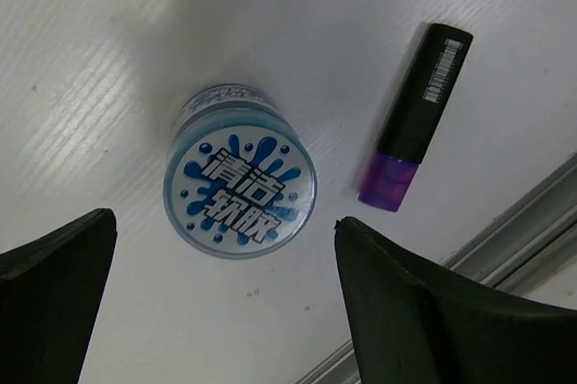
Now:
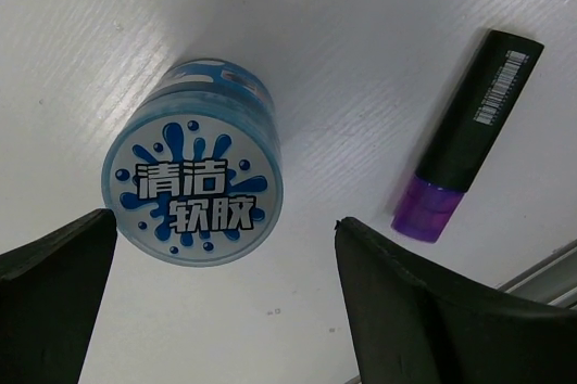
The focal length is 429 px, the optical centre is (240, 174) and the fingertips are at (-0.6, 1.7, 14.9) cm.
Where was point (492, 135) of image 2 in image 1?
[438, 111]
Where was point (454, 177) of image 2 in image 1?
[410, 149]
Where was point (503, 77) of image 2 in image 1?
[444, 61]
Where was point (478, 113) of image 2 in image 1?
[426, 92]
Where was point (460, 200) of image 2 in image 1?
[415, 171]
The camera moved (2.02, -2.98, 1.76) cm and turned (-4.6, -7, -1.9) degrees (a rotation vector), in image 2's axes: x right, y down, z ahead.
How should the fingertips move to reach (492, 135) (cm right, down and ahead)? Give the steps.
In image 1: (438, 111)
Lens distortion: small
With the camera's turn undone = (438, 111) rotated by (4.6, 7, 1.9) degrees = (512, 78)
Parallax in y = 78 − 135 = -57 px
Pixels from centre = 78 − 174 = -96 px
Depth = (focal length × move down − pixels from centre × move ahead) / parallax = (429 × (-2.98) − (-96) × 1.76) / (-57) = (-1278.42 − (-168.96)) / (-57) = -1109.46 / (-57) = 19.5 cm
Right of the camera = (x − centre x) × depth / focal length = (492 − 240) × 19.5 / 429 = 11.5 cm
Down from the camera = (y − centre y) × depth / focal length = (135 − 174) × 19.5 / 429 = -1.8 cm
Offset = (right, down, depth) − fingertips = (11.5, -1.8, 19.5) − (-0.6, 1.7, 14.9) = (12.1, -3.5, 4.6) cm
If I closed now, would that point be between the fingertips? no
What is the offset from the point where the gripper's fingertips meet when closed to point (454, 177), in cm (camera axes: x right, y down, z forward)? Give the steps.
In image 1: (410, 149)
Lens distortion: small
With the camera's turn undone = (410, 149) rotated by (4.6, 7, 1.9) degrees = (477, 119)
Parallax in y = 119 − 177 = -58 px
Pixels from centre = 119 − 174 = -55 px
Depth = (focal length × move down − pixels from centre × move ahead) / parallax = (429 × (-2.98) − (-55) × 1.76) / (-58) = (-1278.42 − (-96.8)) / (-58) = -1181.62 / (-58) = 20.4 cm
Right of the camera ≈ 10.4 cm
Down from the camera ≈ 0.1 cm
Offset = (right, down, depth) − fingertips = (10.4, 0.1, 20.4) − (-0.6, 1.7, 14.9) = (11.0, -1.6, 5.5) cm
If I closed now, would that point be between the fingertips? no
